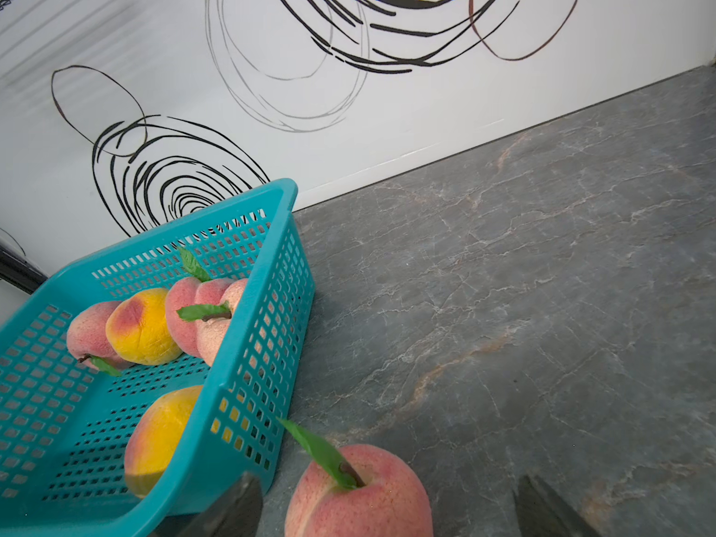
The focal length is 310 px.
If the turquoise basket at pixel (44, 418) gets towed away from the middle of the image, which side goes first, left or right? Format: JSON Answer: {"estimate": "left"}
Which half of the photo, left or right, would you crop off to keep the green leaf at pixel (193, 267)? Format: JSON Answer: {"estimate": "right"}
